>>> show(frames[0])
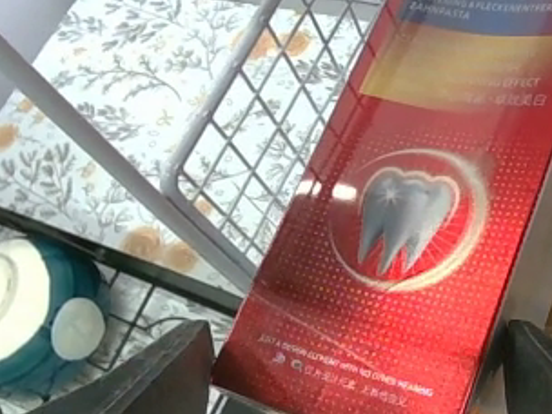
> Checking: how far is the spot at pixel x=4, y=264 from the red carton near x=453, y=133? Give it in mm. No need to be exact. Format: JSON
{"estimate_mm": 403}
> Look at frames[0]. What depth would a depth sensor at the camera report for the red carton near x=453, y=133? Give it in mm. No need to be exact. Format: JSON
{"estimate_mm": 156}
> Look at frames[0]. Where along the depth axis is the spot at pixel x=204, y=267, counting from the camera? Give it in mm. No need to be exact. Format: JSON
{"estimate_mm": 511}
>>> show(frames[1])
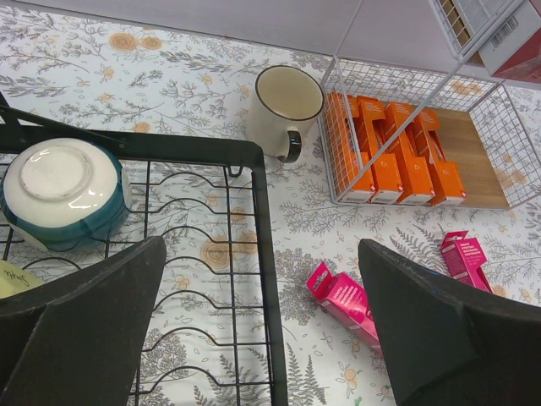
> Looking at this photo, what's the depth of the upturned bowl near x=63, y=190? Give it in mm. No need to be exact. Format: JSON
{"estimate_mm": 286}
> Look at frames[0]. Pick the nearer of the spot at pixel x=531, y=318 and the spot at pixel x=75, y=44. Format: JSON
{"estimate": "spot at pixel x=531, y=318"}
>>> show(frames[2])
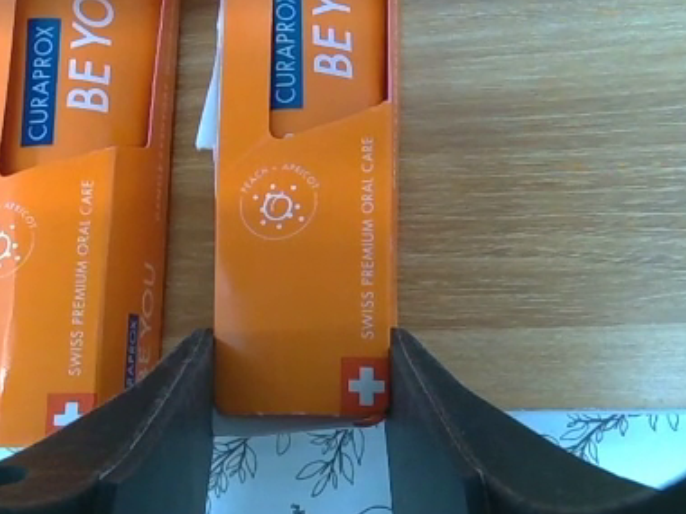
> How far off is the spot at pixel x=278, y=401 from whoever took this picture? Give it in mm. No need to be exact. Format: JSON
{"estimate_mm": 136}
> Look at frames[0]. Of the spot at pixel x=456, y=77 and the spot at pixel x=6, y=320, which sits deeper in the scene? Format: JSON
{"estimate": "spot at pixel x=6, y=320"}
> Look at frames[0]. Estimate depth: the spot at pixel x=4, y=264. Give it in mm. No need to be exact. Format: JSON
{"estimate_mm": 492}
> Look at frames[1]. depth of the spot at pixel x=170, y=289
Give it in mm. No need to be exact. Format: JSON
{"estimate_mm": 356}
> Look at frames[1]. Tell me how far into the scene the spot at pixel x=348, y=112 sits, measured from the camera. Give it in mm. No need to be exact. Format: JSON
{"estimate_mm": 445}
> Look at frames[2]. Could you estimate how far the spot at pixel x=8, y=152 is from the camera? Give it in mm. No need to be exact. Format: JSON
{"estimate_mm": 151}
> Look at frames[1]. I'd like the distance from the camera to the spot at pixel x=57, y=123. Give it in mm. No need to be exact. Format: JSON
{"estimate_mm": 317}
